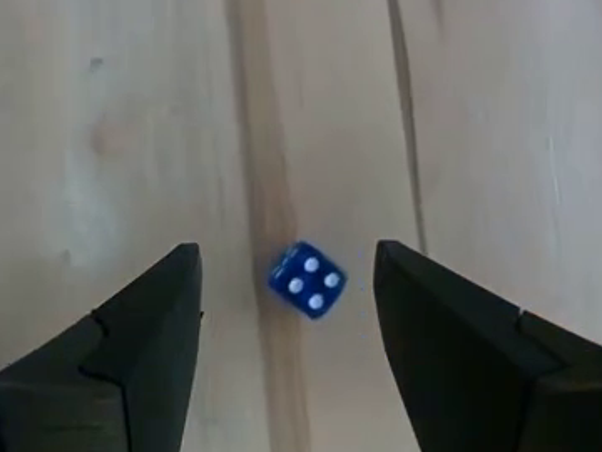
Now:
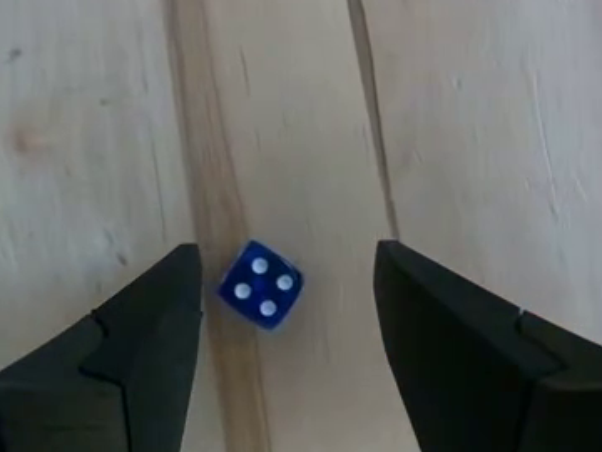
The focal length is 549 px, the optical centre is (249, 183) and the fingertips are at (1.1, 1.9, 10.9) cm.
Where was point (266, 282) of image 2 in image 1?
[314, 279]
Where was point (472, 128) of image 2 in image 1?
[493, 150]
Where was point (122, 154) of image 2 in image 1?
[188, 159]
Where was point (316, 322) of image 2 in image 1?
[357, 316]
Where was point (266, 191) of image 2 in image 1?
[315, 198]
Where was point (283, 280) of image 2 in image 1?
[330, 278]
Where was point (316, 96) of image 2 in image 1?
[360, 116]
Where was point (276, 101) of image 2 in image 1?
[324, 118]
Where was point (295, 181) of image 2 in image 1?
[339, 190]
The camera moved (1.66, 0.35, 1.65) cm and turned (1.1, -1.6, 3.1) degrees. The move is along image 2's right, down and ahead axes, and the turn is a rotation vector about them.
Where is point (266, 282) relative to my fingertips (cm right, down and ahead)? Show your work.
Same point in image 1: (314, 279)
Lens distortion: small
With the camera's turn undone = (314, 279) rotated by (-1.1, 1.6, -3.1) degrees = (335, 286)
Shift in x = 335 - 266 = 69 px
Pixels from centre = 335 - 249 = 86 px
Depth = (focal length × move right - pixels from centre × move ahead) / shift = (549 × 1.66 - 86 × 1.65) / 69 = (911.34 - 141.9) / 69 = 769.44 / 69 = 11.2 cm
Right of the camera = (x - centre x) × depth / focal length = (266 - 249) × 11.2 / 549 = 0.3 cm
Down from the camera = (y - centre y) × depth / focal length = (282 - 183) × 11.2 / 549 = 2.0 cm
From the fingertips = (right, down, depth) - fingertips = (0.3, 2.0, 11.2) - (1.1, 1.9, 10.9) = (-0.8, 0.1, 0.3) cm
If I closed now, would that point be between the fingertips? yes
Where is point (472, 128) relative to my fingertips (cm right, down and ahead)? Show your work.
Same point in image 1: (493, 150)
Lens distortion: small
With the camera's turn undone = (493, 150) rotated by (-1.1, 1.6, -3.1) degrees = (509, 146)
Shift in x = 509 - 472 = 37 px
Pixels from centre = 509 - 249 = 260 px
Depth = (focal length × move right - pixels from centre × move ahead) / shift = (549 × 1.66 - 260 × 1.65) / 37 = (911.34 - 429) / 37 = 482.34 / 37 = 13.0 cm
Right of the camera = (x - centre x) × depth / focal length = (472 - 249) × 13.0 / 549 = 5.3 cm
Down from the camera = (y - centre y) × depth / focal length = (128 - 183) × 13.0 / 549 = -1.3 cm
From the fingertips = (right, down, depth) - fingertips = (5.3, -1.3, 13.0) - (1.1, 1.9, 10.9) = (4.2, -3.2, 2.1) cm
If I closed now, would that point be between the fingertips? no
